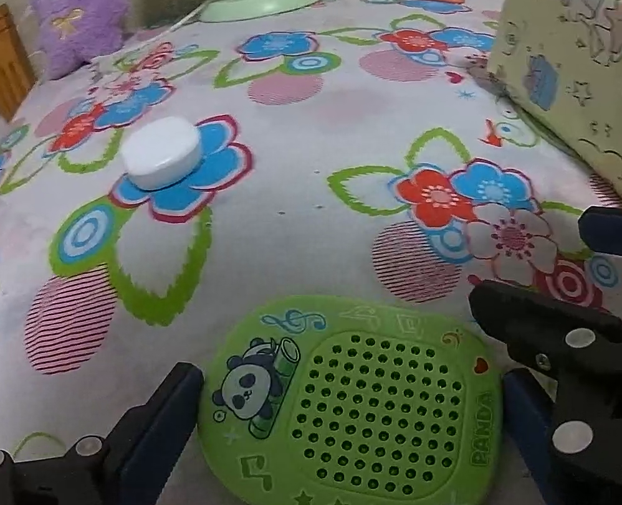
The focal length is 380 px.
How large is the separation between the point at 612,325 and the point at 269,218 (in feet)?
0.449

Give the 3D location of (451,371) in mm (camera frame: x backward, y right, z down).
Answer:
(-105, 41, 36)

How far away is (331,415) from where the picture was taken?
0.332 ft

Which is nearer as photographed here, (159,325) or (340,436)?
(340,436)

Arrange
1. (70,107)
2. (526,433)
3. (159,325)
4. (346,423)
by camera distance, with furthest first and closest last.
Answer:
(70,107)
(159,325)
(346,423)
(526,433)

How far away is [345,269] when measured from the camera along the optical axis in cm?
14.5

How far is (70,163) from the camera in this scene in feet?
0.758

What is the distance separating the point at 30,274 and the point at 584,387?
0.767ft

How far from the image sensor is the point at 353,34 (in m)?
0.311

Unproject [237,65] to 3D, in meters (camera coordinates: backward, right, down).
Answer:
(-0.289, -0.064, -0.156)

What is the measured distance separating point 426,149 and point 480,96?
0.257 feet

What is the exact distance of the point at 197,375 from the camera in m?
0.109

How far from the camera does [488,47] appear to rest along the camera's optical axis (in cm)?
27.9

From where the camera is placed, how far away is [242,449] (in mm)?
97

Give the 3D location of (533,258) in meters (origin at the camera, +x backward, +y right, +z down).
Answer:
(-0.137, 0.090, 0.002)

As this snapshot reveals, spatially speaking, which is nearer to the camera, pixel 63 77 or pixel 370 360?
pixel 370 360

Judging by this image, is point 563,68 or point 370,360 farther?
point 563,68

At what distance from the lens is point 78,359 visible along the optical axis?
13.3 cm

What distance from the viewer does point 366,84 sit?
23.8 centimetres

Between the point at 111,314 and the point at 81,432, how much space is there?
0.170 feet

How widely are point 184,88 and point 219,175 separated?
0.132 m

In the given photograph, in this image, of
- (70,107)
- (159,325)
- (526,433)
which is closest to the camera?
(526,433)

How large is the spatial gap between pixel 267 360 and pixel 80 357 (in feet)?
0.279
